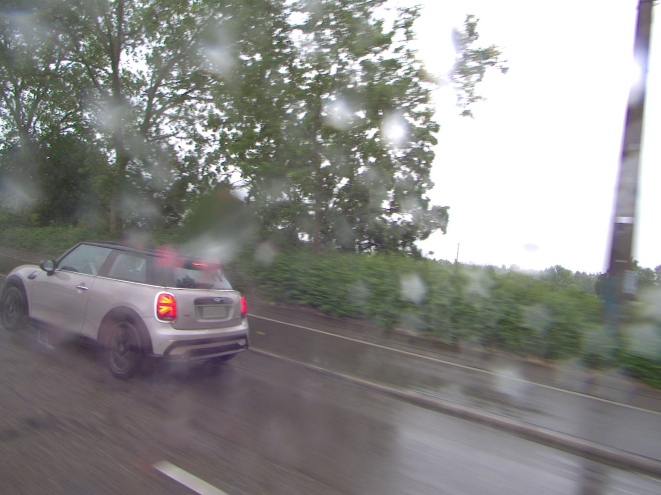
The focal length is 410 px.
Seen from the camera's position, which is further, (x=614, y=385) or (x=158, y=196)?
(x=158, y=196)

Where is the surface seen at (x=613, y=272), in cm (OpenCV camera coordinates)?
(550, 48, 819)

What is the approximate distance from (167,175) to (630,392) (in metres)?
16.2

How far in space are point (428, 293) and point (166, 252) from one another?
8784 millimetres

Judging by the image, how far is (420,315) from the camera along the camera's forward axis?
9390mm

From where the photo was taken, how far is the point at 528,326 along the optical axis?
27.1ft

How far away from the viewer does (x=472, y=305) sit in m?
9.06

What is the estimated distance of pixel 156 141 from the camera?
55.5ft

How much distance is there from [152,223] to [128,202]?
1.71 metres

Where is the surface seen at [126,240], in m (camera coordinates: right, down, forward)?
(-8.47, -0.28, 16.57)

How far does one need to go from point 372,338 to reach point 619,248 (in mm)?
5059

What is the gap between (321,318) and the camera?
1034 cm

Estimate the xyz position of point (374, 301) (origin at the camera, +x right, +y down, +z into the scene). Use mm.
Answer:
(1046, 1251, 9772)

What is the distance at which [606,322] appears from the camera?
8.19 m

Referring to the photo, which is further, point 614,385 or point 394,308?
point 394,308

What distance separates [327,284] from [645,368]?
6.63m

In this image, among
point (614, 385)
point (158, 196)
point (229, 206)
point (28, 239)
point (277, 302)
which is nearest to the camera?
point (614, 385)

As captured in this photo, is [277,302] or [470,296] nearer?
[470,296]

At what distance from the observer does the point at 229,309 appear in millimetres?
4521

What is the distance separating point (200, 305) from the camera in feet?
13.6

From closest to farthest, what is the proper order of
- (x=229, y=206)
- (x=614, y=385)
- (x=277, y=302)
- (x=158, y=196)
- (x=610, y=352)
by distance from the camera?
1. (x=614, y=385)
2. (x=610, y=352)
3. (x=277, y=302)
4. (x=158, y=196)
5. (x=229, y=206)

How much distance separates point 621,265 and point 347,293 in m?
5.70

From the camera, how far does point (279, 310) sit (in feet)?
35.0
